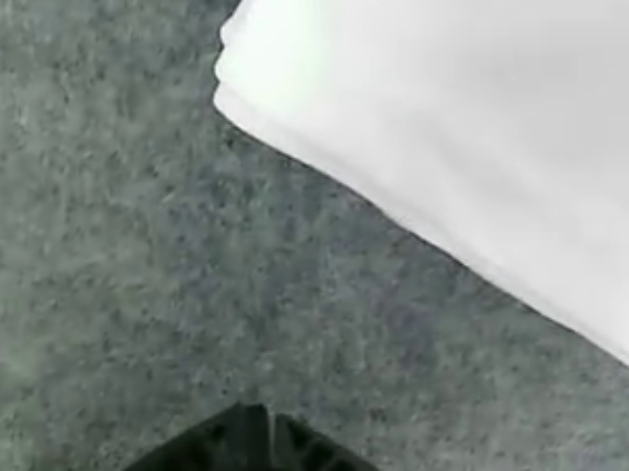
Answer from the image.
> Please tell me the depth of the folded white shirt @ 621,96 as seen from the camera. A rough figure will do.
The estimated depth of the folded white shirt @ 621,96 from the camera is 17 centimeters.
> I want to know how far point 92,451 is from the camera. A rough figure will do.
Point 92,451 is at a depth of 24 centimeters.
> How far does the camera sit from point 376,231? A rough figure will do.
The estimated depth of point 376,231 from the camera is 23 centimeters.
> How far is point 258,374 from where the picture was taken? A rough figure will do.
Seen from the camera, point 258,374 lies at a depth of 24 centimeters.
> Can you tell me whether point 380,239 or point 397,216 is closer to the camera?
Of point 380,239 and point 397,216, the camera is closer to point 397,216.
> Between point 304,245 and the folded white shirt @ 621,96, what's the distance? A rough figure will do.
Point 304,245 and the folded white shirt @ 621,96 are 9 centimeters apart.
